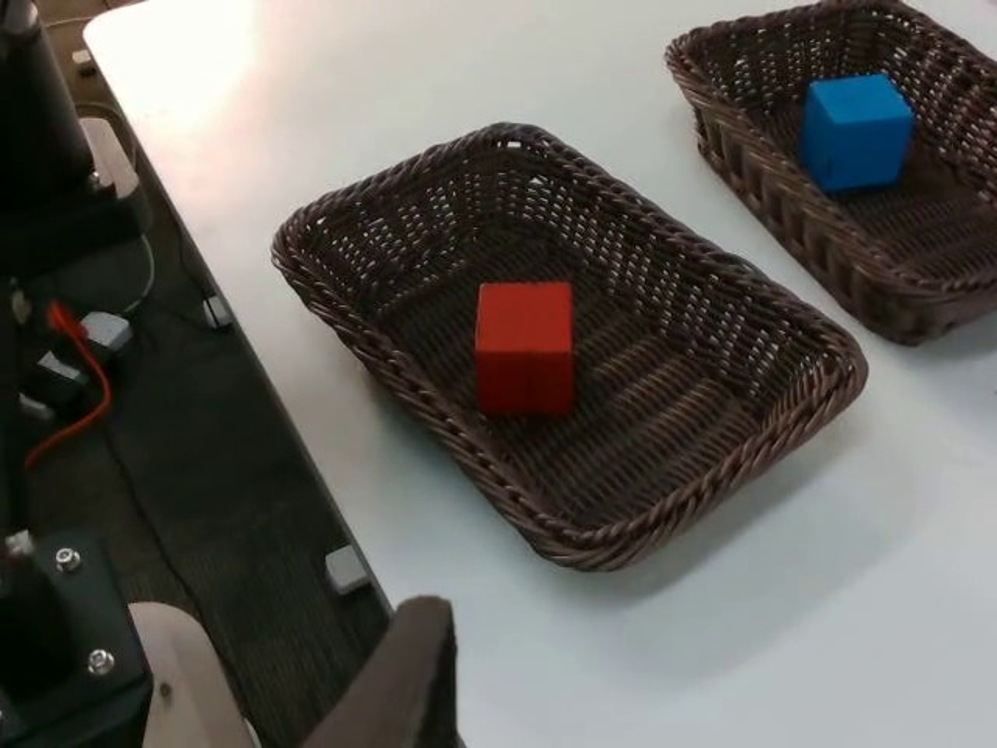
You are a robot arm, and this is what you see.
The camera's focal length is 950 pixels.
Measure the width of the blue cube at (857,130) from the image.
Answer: 7.0 centimeters
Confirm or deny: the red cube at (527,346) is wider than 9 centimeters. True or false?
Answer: false
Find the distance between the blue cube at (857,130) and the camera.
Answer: 58.4 centimeters
